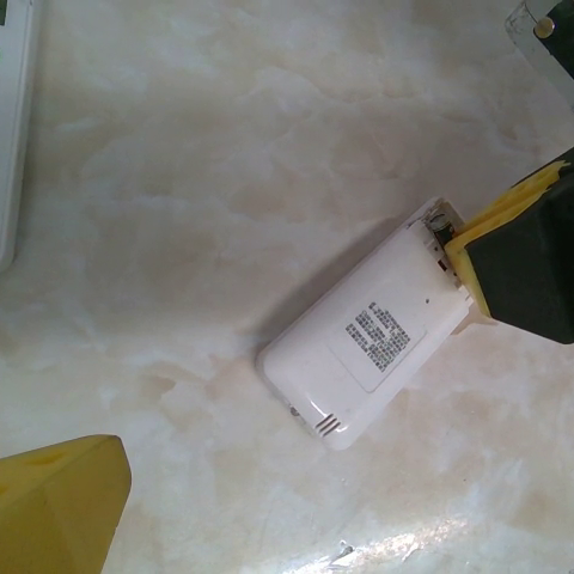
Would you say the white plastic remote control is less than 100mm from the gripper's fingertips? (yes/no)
no
